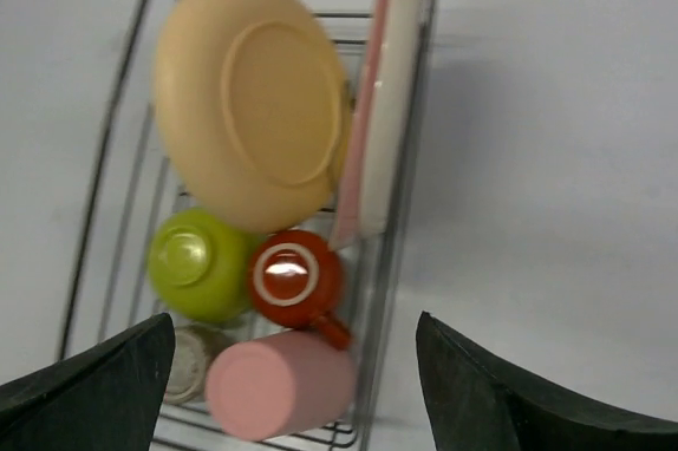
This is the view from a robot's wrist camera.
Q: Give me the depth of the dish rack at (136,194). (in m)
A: About 0.504 meters
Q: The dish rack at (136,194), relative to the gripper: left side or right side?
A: Left
